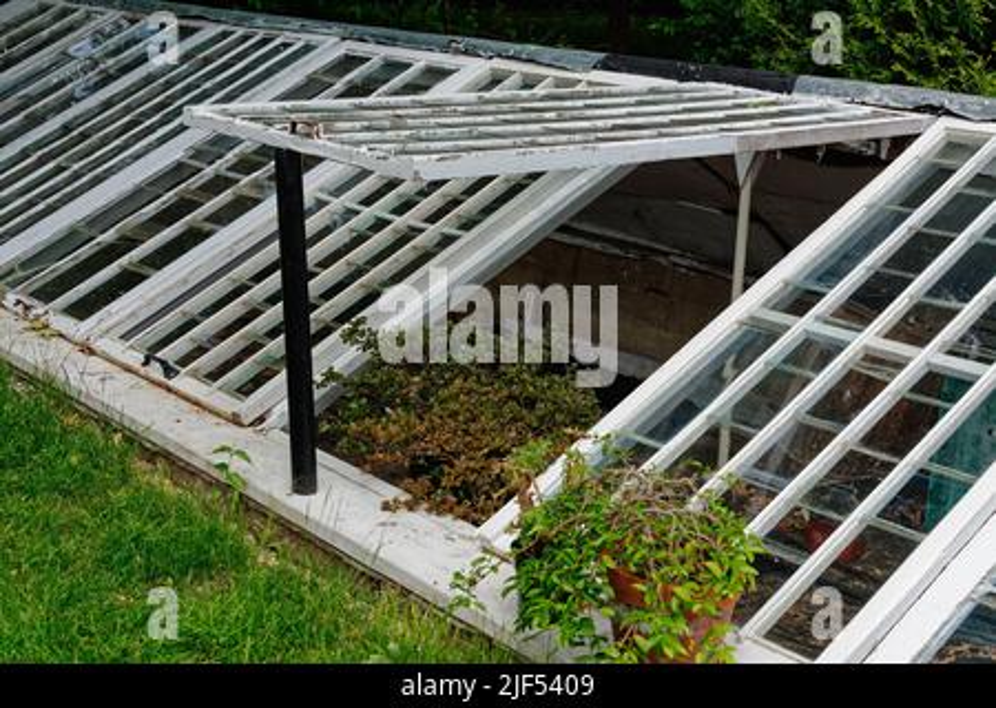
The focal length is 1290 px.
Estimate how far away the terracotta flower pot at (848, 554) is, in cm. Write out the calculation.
Endpoints: (804, 527), (860, 557)
True size ≈ 20.8 cm
Size in the image = √((860 - 804)² + (557 - 527)²) = 64 px
Distance from the camera = focal length × true size / size in the image = 1290 × 20.8 / 64 = 419.2 cm
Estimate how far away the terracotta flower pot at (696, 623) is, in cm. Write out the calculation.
Endpoints: (608, 581), (733, 613)
True size ≈ 36.7 cm
Size in the image = √((733 - 608)² + (613 - 581)²) = 129 px
Distance from the camera = focal length × true size / size in the image = 1290 × 36.7 / 129 = 367.0 cm
